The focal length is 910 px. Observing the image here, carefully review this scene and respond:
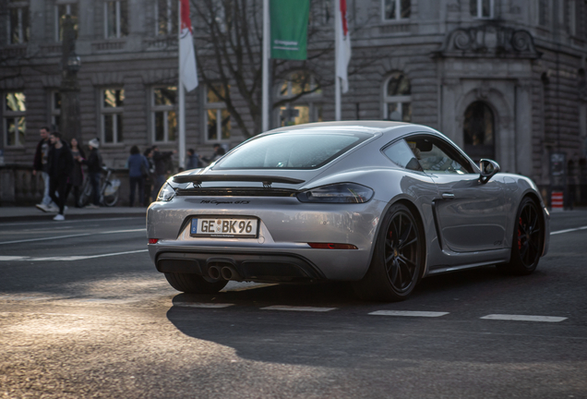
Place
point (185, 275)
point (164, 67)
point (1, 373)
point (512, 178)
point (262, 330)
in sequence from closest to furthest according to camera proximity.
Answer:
point (1, 373) < point (262, 330) < point (185, 275) < point (512, 178) < point (164, 67)

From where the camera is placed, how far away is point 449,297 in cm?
661

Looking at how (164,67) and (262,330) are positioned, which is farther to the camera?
(164,67)

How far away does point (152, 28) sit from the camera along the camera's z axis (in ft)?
141

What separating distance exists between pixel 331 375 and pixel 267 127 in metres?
23.8

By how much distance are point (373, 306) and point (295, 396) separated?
8.38 feet

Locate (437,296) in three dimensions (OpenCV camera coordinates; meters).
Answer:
(1.06, 0.71, 6.70)

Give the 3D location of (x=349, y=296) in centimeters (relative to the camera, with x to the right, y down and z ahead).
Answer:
(40, 70, 662)

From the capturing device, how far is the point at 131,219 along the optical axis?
63.8ft

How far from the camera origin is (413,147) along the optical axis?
7.00 meters

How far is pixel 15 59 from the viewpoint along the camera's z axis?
45438 millimetres

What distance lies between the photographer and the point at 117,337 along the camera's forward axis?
4.97 m

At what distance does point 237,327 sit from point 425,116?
32.8 metres

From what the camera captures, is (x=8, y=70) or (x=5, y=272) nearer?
(x=5, y=272)

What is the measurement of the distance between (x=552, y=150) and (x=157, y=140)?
18.2 m

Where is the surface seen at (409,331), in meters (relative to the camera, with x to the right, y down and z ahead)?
(0.65, 0.74, 5.14)

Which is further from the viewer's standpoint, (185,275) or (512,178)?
(512,178)

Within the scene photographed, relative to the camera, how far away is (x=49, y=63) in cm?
4478

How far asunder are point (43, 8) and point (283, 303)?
139ft

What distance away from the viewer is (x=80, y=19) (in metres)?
44.7

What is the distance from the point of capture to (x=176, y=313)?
587 cm

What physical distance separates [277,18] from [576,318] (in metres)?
20.4

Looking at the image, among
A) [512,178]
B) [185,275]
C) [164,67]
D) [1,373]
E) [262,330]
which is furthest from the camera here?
[164,67]
